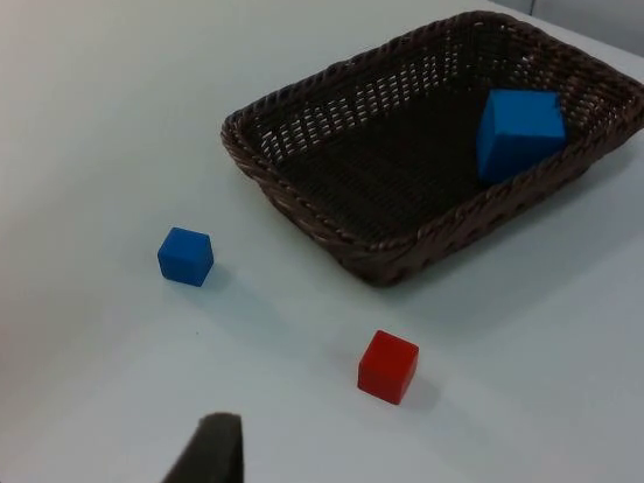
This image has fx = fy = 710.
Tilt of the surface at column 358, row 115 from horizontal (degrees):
73
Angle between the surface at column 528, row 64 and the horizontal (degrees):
67
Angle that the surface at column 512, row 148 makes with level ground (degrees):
87
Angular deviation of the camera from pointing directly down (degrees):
44
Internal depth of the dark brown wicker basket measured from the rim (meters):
0.054
